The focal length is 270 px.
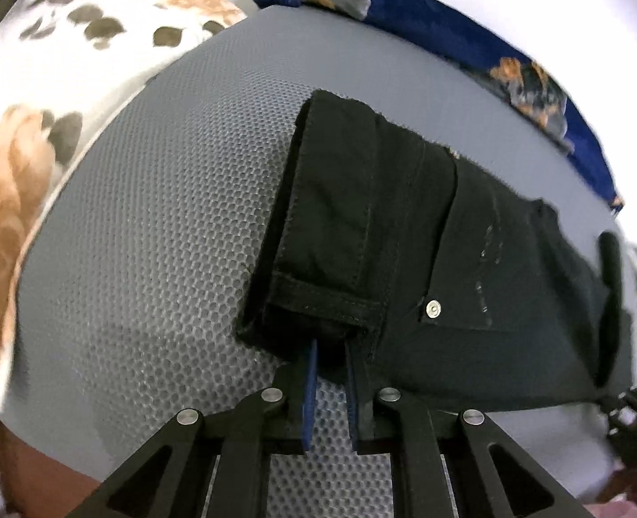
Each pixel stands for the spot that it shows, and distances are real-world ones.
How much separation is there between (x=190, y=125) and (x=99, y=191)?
9.9 cm

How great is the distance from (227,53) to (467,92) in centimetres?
36.7

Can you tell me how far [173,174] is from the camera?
0.183 metres

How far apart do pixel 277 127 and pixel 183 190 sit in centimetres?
10.1

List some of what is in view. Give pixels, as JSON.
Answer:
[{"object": "white wall", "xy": [528, 22]}, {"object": "grey mesh mat", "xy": [158, 236]}]

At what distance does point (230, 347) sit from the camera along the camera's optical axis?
0.494 feet

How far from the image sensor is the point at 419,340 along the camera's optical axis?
148 millimetres

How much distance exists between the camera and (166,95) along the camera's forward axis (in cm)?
20.7

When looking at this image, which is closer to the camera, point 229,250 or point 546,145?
point 229,250

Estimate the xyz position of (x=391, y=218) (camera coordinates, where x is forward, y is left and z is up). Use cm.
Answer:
(14.9, -4.1, 2.3)

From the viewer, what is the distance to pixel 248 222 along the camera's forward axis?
0.601 feet

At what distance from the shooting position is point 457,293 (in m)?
0.165

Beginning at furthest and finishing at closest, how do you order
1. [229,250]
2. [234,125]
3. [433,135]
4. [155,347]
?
[433,135]
[234,125]
[229,250]
[155,347]

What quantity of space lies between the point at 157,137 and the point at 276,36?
241mm

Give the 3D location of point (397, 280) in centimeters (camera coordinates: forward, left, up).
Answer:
(14.9, -4.4, -1.2)

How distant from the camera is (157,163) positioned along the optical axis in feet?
0.601

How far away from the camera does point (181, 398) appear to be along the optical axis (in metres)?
0.133

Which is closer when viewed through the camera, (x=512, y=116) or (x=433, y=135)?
(x=433, y=135)
